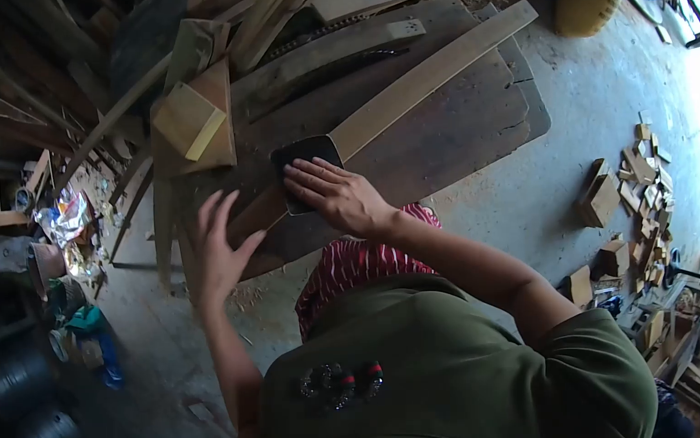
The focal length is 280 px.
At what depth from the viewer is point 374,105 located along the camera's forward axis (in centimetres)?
40.0

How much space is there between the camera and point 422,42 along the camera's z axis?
432mm

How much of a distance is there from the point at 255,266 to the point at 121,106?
22.55 inches

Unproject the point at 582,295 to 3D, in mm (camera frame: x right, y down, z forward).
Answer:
(1354, 460, 1178)

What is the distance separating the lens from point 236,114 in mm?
466

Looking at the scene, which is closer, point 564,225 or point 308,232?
point 308,232

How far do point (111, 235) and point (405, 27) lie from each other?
6.543 feet

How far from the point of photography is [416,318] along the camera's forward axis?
20.4 cm

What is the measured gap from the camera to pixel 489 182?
4.107 feet

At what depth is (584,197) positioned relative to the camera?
3.812 feet

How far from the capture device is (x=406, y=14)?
1.412 feet

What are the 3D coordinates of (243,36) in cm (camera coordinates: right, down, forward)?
(-20.1, -33.8, 41.4)

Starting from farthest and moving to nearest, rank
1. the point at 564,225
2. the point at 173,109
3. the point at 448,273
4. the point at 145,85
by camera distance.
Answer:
1. the point at 564,225
2. the point at 145,85
3. the point at 173,109
4. the point at 448,273

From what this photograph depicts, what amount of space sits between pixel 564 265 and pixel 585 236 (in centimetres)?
23.2

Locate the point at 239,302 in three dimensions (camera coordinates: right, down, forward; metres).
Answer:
(-0.586, 0.439, 1.359)

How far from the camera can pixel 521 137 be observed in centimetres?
44.2

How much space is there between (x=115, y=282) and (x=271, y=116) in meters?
1.862

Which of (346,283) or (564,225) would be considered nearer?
(346,283)

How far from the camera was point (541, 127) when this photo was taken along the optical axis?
0.448 m

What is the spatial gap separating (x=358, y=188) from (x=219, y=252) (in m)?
0.209

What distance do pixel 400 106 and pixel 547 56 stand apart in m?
1.565

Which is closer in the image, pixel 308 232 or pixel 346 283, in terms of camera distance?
pixel 346 283

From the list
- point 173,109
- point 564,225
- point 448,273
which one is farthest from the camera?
point 564,225
